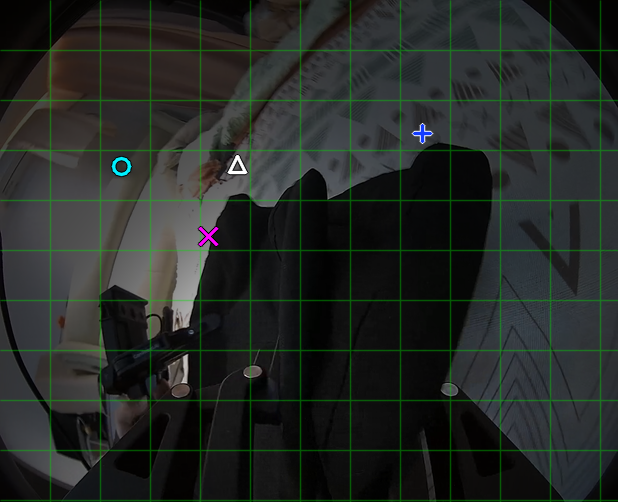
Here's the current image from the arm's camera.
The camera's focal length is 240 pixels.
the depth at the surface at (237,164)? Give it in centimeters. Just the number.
68.1

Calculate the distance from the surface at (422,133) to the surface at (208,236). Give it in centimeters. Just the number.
68.4

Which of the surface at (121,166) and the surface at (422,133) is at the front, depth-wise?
surface at (422,133)

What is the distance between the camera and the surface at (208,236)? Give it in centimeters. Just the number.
69.6

